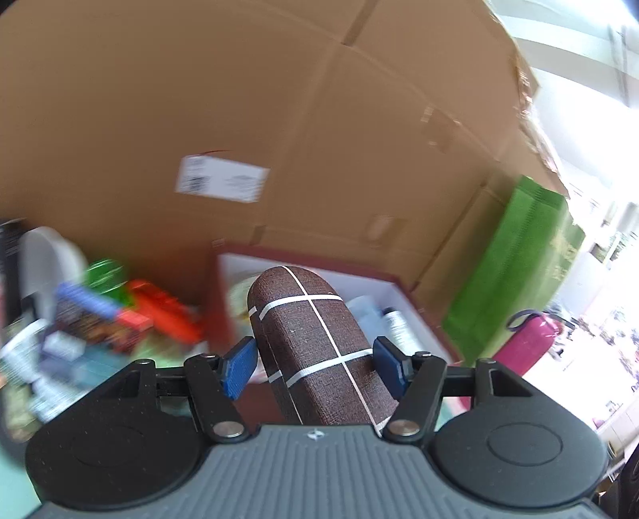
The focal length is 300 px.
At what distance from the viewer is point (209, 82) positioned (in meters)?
0.206

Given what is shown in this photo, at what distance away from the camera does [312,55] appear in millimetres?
218

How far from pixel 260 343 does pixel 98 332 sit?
17.2cm

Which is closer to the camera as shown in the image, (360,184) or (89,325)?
(89,325)

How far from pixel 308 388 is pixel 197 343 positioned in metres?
0.211

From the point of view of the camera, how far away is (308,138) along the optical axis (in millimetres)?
277

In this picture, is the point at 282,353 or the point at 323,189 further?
the point at 323,189

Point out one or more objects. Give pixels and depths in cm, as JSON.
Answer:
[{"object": "pink bottle", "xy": [526, 347], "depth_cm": 34.1}, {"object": "tall cardboard wall", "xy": [239, 119], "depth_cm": 24.0}, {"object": "open dark-red box", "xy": [415, 307], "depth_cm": 41.9}, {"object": "green bag", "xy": [515, 272], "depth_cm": 42.1}]

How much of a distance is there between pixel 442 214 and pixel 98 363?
484 millimetres

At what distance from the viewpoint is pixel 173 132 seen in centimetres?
22.3

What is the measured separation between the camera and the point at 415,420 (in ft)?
0.203

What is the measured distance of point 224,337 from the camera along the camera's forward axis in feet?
0.775

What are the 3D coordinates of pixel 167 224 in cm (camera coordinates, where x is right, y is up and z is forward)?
(-15.2, 4.8, 27.9)

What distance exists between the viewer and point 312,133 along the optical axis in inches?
10.83

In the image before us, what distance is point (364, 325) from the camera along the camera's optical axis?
36.5 centimetres

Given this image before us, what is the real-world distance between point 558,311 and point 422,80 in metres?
1.487

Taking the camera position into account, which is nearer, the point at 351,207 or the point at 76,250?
the point at 76,250

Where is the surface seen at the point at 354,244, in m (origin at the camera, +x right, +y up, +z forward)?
(0.055, 0.036, 0.405)
